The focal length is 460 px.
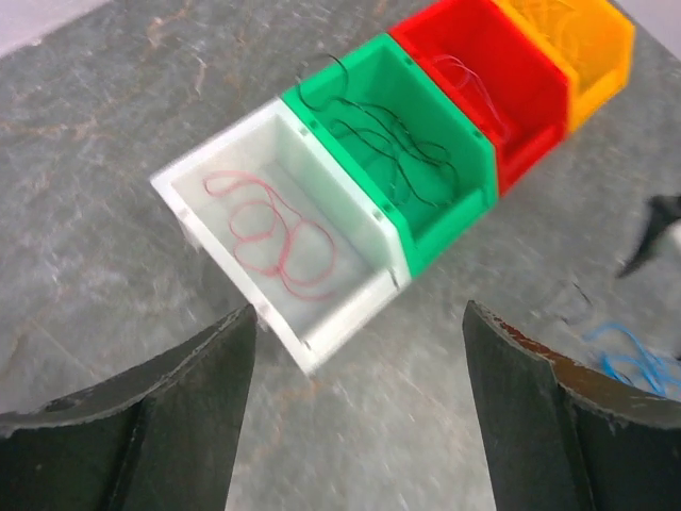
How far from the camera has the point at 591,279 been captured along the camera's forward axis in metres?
0.460

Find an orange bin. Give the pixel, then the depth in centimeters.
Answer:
(599, 81), 47.4 centimeters

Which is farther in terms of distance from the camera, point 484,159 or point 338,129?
point 338,129

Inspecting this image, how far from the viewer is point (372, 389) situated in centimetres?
39.5

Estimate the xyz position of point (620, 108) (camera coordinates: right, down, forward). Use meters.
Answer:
(0.340, -0.179, 0.533)

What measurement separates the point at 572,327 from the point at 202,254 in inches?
14.14

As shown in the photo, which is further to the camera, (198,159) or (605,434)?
(198,159)

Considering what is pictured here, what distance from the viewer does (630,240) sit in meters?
0.482

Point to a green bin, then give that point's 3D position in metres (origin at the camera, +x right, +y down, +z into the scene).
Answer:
(439, 240), at (0.088, -0.014, 0.401)

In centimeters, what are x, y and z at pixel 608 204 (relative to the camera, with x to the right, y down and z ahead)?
(29.7, -5.6, 48.9)

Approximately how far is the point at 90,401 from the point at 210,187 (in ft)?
1.072

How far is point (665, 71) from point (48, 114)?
0.703 meters

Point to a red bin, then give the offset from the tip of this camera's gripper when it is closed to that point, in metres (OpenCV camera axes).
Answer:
[530, 154], offset (0.180, -0.118, 0.289)

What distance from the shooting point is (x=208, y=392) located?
0.339 ft

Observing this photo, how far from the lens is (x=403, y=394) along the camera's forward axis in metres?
0.397

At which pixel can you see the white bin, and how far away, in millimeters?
(217, 142), 352 millimeters

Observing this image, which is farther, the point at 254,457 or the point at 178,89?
the point at 178,89

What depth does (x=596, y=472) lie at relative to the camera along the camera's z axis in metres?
0.063

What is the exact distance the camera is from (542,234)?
46.5cm

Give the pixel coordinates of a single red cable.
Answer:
(270, 229)

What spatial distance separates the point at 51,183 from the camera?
1.314ft

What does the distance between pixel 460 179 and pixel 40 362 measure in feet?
1.264
